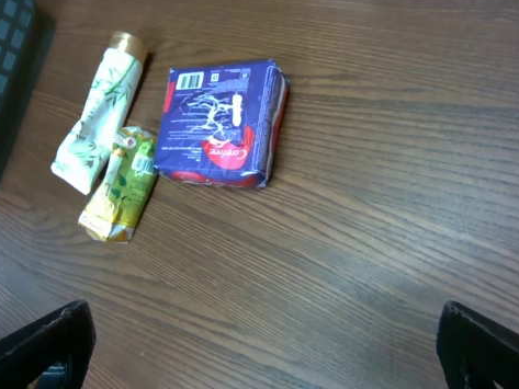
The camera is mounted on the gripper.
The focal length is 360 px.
Operator: After turning this image 90 degrees to the left, is the packet at (111, 214) in the top or bottom half?
Robot: Bottom
Operator: If y coordinates were measured upward from the bottom edge of the photo, which of the gold cap at (126, 43) or the packet at (111, 214) would have the larger y?
Robot: The gold cap
Operator: Suppose a robot must pull the gold cap at (126, 43), not push it, so it lines up with the image centre. Which side of the gold cap at (126, 43) should the gripper hold, left or right?
Robot: Right
